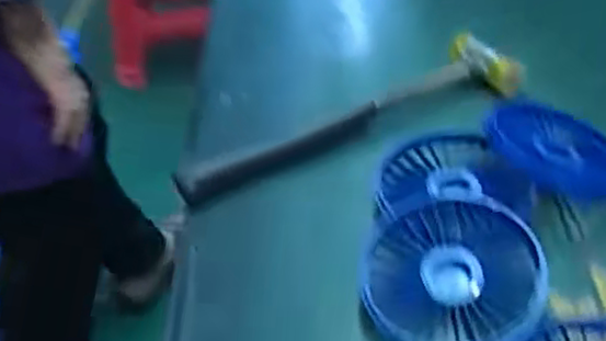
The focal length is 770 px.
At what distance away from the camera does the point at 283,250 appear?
409mm

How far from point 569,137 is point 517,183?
0.066 m

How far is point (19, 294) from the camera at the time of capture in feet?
4.304

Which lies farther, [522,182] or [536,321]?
[522,182]

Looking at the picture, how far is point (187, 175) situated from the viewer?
0.461 m

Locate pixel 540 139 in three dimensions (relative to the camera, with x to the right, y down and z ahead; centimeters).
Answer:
(14.0, -1.8, 44.5)

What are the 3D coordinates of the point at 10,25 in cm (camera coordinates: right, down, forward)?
(-25.1, -12.5, 68.5)

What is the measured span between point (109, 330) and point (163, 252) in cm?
16.4

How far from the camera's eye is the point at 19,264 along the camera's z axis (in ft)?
4.262

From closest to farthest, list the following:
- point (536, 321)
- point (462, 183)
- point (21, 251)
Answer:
1. point (536, 321)
2. point (462, 183)
3. point (21, 251)

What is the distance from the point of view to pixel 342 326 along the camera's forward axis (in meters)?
0.364

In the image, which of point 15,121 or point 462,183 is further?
point 15,121

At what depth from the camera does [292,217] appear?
429 millimetres

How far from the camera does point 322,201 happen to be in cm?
43.6

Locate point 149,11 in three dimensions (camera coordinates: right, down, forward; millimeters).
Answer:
(-356, -371, 1827)

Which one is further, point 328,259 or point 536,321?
point 328,259

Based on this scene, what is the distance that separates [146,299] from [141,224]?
13.3 centimetres

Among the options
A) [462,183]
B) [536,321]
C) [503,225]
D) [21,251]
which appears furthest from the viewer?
[21,251]

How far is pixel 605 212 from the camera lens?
423 millimetres

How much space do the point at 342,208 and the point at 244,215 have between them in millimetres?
57

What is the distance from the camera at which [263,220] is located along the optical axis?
43.3 centimetres

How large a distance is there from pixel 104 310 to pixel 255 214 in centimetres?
96.0
